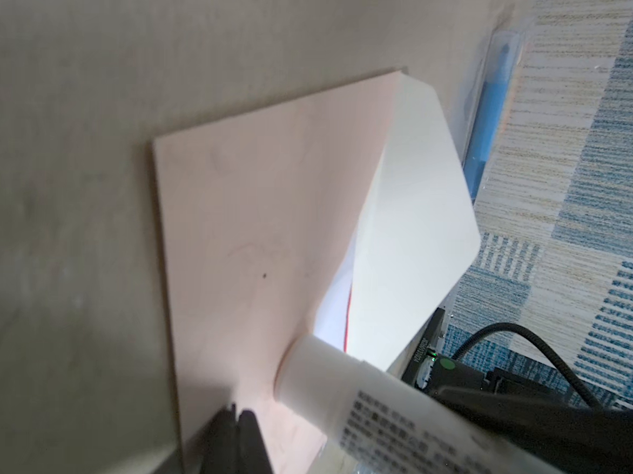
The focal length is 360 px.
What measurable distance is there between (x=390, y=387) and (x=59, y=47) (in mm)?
107

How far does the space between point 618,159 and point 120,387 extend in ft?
2.29

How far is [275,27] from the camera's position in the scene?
6.9 centimetres

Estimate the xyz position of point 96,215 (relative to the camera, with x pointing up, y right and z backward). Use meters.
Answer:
(0.003, -0.031, -0.046)

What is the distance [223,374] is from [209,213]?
4.0cm

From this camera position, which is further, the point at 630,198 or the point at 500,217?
the point at 500,217

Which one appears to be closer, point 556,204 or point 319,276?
point 319,276

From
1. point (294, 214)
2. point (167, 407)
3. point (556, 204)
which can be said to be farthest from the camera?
point (556, 204)

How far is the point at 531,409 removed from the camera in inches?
4.05

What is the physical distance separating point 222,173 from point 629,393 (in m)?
0.83

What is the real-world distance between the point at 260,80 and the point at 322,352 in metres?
0.08

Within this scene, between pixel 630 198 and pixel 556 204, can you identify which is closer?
pixel 630 198

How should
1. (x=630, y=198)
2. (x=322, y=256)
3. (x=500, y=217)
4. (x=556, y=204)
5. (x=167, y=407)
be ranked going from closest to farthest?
(x=167, y=407) → (x=322, y=256) → (x=630, y=198) → (x=556, y=204) → (x=500, y=217)

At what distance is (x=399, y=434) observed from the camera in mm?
103

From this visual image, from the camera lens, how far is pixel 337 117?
3.99 inches

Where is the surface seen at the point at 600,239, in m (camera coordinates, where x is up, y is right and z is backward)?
(-0.001, 0.399, -0.633)

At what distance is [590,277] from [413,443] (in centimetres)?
67.1

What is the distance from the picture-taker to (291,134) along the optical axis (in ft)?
0.27

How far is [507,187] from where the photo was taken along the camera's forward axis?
664 mm

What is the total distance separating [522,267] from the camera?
696 millimetres

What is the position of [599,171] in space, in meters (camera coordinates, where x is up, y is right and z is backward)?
(0.088, 0.382, -0.606)

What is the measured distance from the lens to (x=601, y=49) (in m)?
0.56

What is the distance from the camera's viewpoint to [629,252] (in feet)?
2.05
